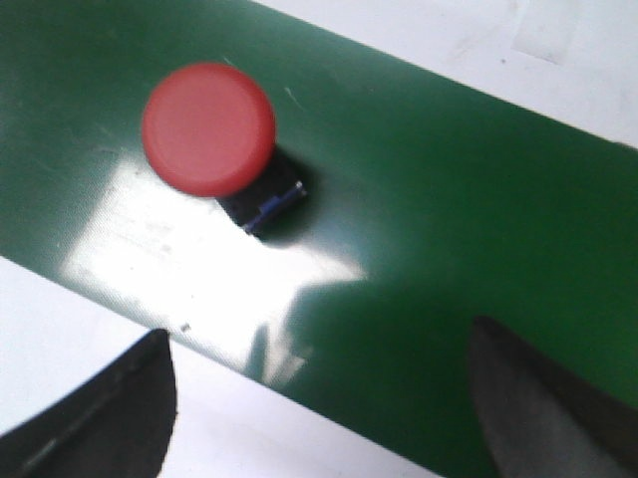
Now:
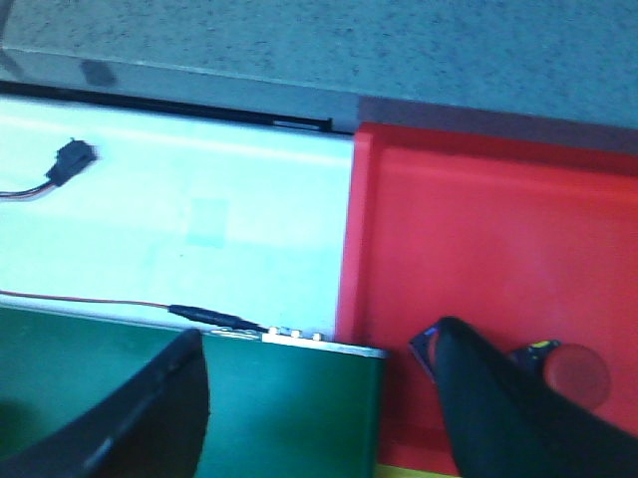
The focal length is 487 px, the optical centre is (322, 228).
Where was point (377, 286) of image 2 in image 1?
out of view
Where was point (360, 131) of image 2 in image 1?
out of view
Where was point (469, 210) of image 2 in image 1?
out of view
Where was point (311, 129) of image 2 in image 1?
out of view
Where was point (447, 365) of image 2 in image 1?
on the gripper
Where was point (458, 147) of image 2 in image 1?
out of view
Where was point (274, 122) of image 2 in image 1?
out of view
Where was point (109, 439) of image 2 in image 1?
on the gripper
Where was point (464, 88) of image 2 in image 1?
out of view
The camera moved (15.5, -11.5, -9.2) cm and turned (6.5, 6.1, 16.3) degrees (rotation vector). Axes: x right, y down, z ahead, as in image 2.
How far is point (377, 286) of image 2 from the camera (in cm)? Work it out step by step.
In image 1: out of view, so can't triangulate
Depth ≈ 38.2 cm
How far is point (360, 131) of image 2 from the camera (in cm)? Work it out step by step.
In image 1: out of view, so can't triangulate
Depth ≈ 38.3 cm
